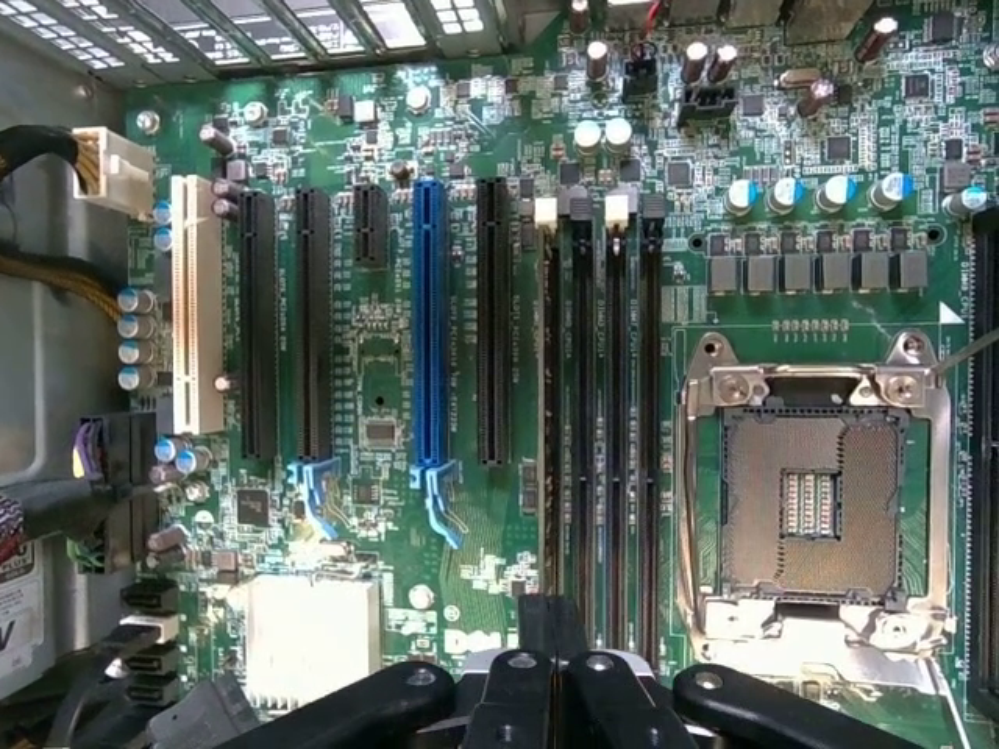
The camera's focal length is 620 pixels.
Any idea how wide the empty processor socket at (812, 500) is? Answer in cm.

about 4.8 cm

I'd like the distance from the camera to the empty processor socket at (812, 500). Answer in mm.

about 185 mm

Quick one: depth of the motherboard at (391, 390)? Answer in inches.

about 8.2 in

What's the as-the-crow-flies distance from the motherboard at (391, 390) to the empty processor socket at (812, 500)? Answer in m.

about 0.137 m

